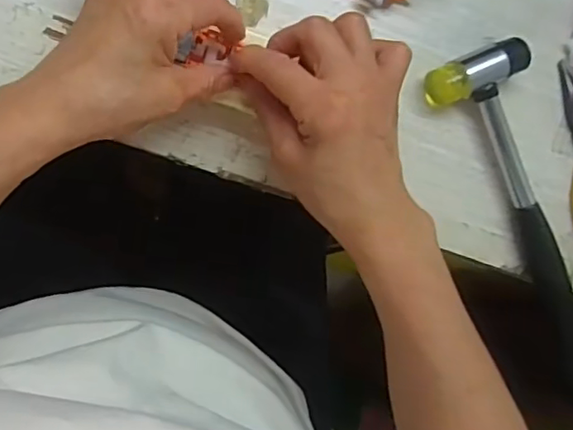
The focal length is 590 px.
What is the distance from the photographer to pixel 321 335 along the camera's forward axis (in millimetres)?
613

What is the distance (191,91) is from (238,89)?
4.6cm

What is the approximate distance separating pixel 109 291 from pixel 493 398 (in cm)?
26.2

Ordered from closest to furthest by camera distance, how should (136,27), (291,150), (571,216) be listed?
(136,27)
(291,150)
(571,216)

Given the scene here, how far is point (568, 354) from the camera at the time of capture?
0.427 m

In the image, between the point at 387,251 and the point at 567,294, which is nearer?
the point at 387,251

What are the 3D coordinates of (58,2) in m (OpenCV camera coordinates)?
(-0.131, -0.122, 0.322)

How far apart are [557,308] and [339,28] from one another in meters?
0.247

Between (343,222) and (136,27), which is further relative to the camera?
(343,222)

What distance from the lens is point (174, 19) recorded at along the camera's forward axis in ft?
0.861

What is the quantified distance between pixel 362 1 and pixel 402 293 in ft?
0.599

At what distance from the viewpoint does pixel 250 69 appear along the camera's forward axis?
304mm

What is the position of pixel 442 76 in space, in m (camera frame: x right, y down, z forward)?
(0.094, -0.085, 0.371)

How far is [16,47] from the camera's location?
318 millimetres

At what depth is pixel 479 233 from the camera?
40.7cm

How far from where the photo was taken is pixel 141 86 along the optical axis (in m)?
0.264

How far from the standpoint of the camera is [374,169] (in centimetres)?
29.9

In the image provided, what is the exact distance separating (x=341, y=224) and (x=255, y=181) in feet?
0.268

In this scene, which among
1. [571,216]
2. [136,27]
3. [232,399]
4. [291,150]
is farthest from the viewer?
[571,216]

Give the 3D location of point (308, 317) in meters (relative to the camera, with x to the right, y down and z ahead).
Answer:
(0.021, 0.103, 0.618)

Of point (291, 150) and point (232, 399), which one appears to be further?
point (232, 399)

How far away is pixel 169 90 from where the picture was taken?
0.276 meters

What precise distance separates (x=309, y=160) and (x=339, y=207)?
0.027 metres
